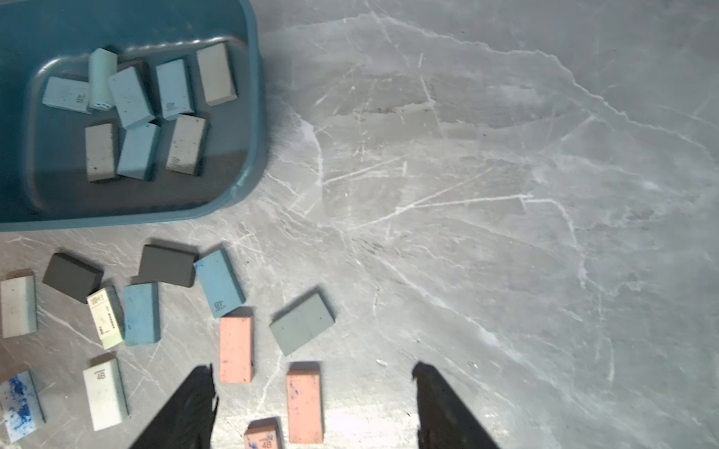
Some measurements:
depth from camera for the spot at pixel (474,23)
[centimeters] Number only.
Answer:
28.3
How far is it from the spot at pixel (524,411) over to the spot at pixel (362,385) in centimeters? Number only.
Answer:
11.3
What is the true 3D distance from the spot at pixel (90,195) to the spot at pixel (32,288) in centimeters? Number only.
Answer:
8.8
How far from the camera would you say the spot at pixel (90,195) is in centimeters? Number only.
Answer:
27.4
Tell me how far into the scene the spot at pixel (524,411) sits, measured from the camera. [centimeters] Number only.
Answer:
27.5
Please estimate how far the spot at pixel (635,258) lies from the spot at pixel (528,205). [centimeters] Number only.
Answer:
7.7
